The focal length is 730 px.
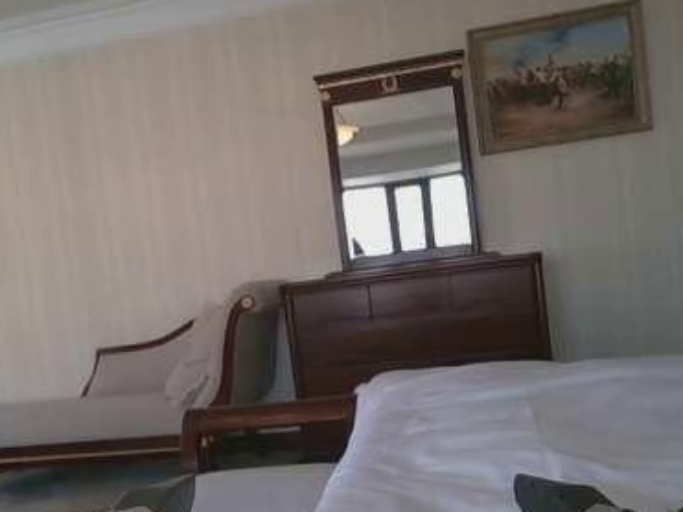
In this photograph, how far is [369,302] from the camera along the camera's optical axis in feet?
10.658

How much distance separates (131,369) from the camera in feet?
12.435

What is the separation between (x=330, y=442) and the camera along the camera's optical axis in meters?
3.267

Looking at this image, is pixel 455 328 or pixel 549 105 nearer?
pixel 455 328

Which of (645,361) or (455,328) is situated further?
(455,328)

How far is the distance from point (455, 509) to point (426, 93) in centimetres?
308.4

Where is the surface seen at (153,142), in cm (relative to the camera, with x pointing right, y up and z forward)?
(-100.6, 59.9, 391.9)

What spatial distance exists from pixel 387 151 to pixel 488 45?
69.9 cm

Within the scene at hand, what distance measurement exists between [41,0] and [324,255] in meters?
1.967

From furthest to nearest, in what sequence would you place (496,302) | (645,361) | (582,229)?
1. (582,229)
2. (496,302)
3. (645,361)

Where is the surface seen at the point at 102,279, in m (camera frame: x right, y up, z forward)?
(-1.320, -0.130, 3.961)

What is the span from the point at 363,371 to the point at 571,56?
1804 mm

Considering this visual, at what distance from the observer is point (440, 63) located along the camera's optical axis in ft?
11.877

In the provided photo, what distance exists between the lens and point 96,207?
3966 mm

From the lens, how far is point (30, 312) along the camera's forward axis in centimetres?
401.8

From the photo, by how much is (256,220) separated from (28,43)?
1614 mm

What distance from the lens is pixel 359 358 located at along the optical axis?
10.661 feet

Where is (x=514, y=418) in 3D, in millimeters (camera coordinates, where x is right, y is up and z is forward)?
(270, -256, 1124)

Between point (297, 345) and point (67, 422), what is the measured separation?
3.660 ft

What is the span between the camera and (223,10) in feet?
12.681

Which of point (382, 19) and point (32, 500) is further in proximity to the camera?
point (382, 19)

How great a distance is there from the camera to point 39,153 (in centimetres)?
401.3

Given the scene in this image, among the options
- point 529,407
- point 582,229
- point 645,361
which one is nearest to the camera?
point 529,407
